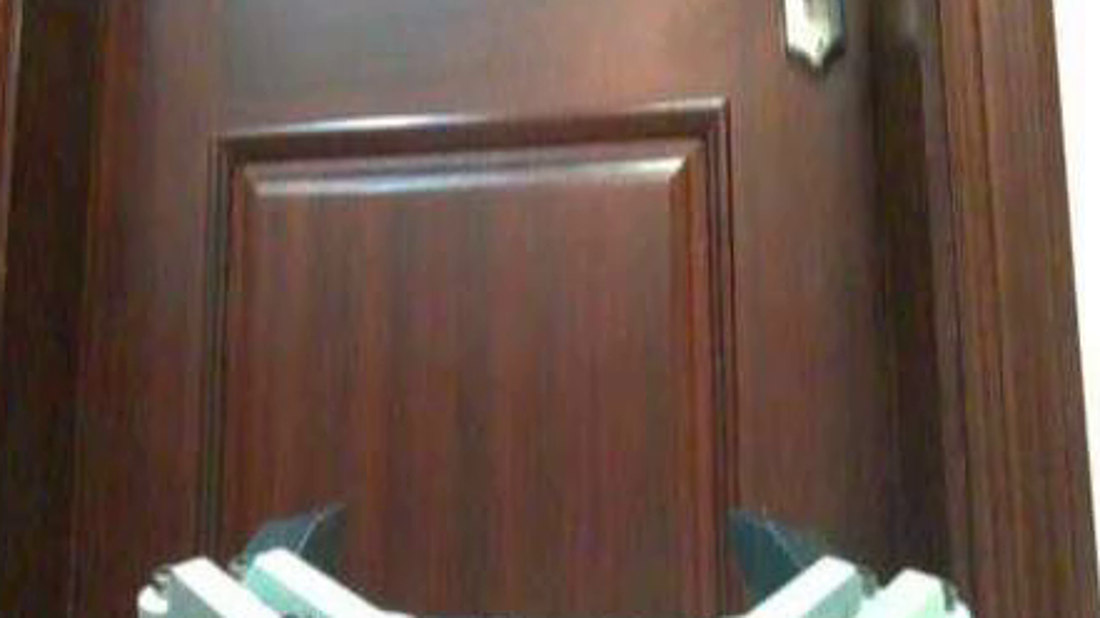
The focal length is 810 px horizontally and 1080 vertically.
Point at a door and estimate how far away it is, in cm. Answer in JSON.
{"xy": [462, 330], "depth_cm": 67.3}
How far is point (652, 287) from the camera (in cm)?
65.4
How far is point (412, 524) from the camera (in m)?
0.66
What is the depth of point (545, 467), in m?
0.65
